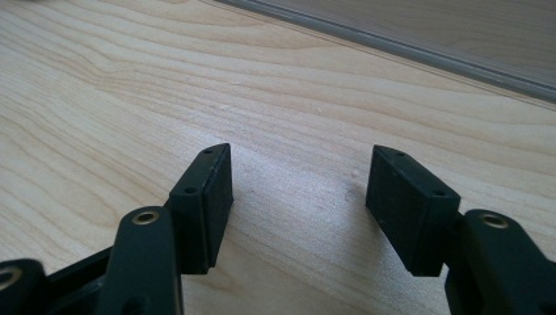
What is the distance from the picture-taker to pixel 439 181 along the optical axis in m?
0.070

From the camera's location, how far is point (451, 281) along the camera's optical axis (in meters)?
0.067

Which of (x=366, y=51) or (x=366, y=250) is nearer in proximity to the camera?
(x=366, y=250)

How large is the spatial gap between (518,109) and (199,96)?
0.490 feet

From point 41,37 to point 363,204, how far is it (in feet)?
0.619

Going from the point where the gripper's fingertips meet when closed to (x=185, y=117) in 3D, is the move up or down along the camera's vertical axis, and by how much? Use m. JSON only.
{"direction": "up", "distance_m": 0.025}

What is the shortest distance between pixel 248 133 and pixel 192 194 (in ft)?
0.207

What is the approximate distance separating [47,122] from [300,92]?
0.116 m

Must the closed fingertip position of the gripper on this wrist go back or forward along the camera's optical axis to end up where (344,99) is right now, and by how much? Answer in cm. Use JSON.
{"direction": "forward", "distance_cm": 2.2}

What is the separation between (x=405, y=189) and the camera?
0.246ft

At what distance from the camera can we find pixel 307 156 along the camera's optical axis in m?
0.120

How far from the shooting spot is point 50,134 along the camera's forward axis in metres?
0.124

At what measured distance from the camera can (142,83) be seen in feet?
0.456

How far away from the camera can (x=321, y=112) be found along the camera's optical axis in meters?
0.131

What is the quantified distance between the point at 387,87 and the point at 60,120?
153 mm

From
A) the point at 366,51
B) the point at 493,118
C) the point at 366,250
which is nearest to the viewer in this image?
the point at 366,250

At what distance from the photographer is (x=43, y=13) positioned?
0.165m

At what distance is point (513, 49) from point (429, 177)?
5.19 inches

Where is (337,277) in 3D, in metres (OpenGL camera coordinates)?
(0.020, -0.041, -0.097)

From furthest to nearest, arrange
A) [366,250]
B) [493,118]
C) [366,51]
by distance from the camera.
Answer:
1. [366,51]
2. [493,118]
3. [366,250]

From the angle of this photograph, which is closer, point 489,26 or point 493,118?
point 493,118

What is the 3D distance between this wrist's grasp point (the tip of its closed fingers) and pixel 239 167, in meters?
0.025

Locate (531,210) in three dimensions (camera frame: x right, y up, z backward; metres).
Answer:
(0.097, -0.020, -0.108)

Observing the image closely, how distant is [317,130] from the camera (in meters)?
0.126

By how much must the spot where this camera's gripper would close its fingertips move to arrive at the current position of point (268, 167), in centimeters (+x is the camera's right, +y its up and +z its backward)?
(-1.3, 0.2, -0.5)

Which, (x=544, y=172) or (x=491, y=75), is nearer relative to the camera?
(x=544, y=172)

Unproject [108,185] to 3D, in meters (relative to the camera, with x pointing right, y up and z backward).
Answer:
(-0.067, -0.011, -0.113)
